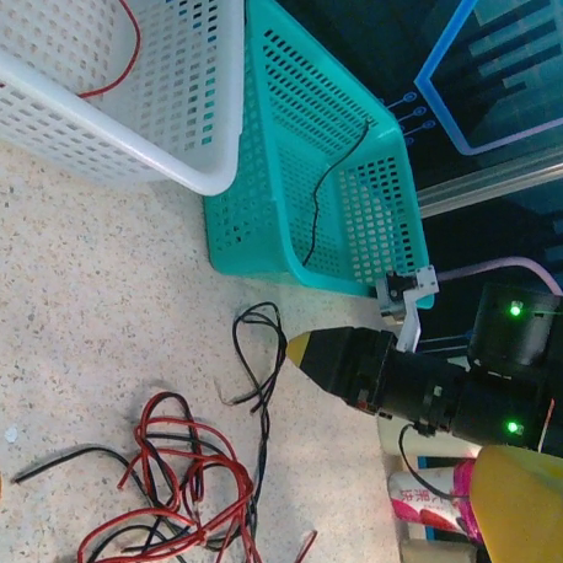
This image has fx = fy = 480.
Prompt: To aim straight at the white basket near [11, 74], how far up or down in the gripper frame should the gripper travel? Give it in mm.
Response: Approximately 64 millimetres up.

Prompt: Left or right: where is the white basket near [11, 74] relative to the jaws?
Response: Left.

Prompt: Distance of the white basket near [11, 74] from the lens? Give it in mm.
Response: Close to 204 millimetres.

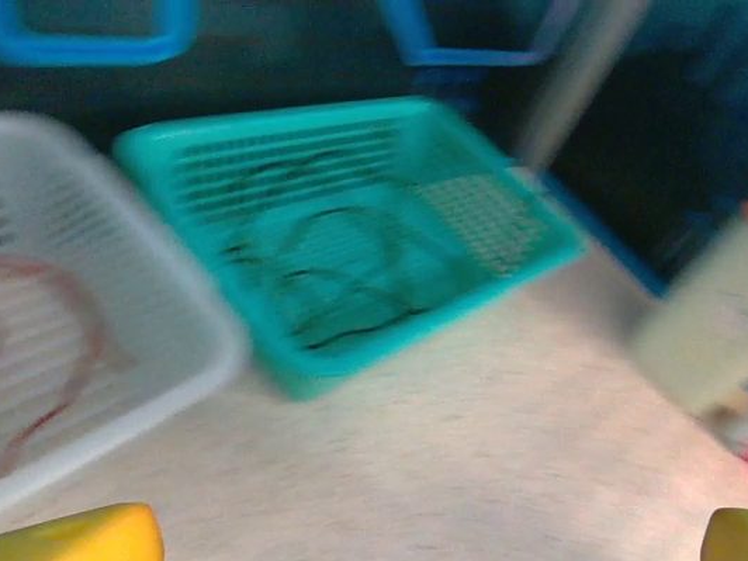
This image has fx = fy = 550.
Prompt: Left or right: where is the white basket near [51, 203] relative to the jaws?
Response: Left.

Prompt: Distance of the white basket near [51, 203] from the lens? Give it in mm.
Response: Close to 392 millimetres.

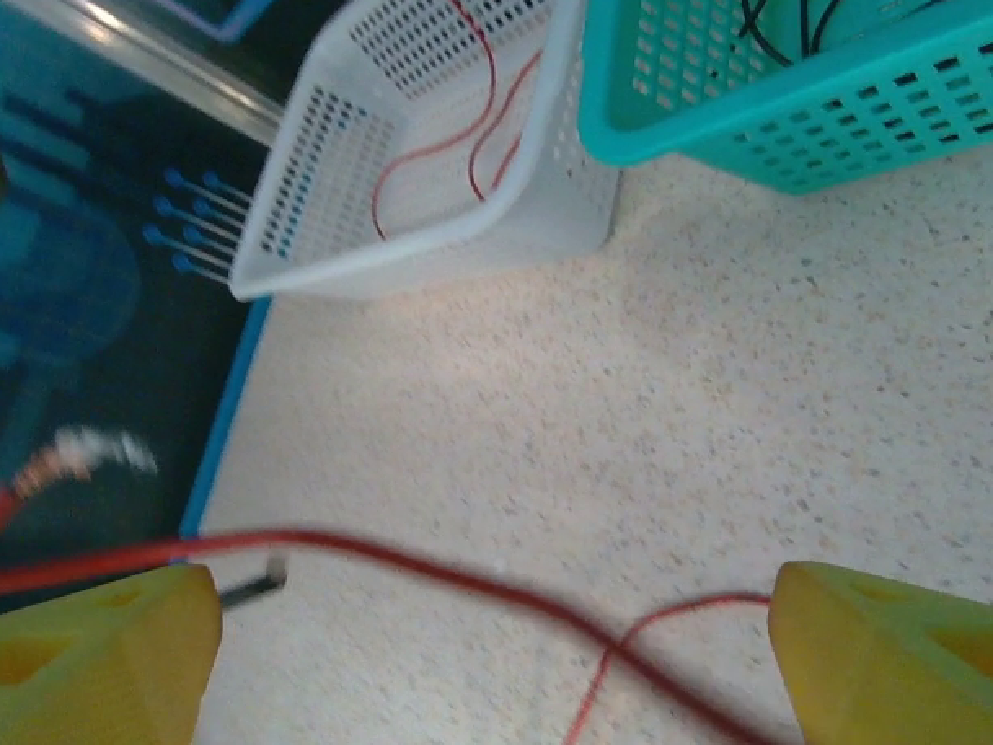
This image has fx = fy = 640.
Prompt: Left or right: where is the teal basket near [653, 26] relative to the jaws?
Response: Right.

Prompt: Distance of the teal basket near [653, 26] from the lens? Give it in mm.
Response: Close to 274 millimetres.

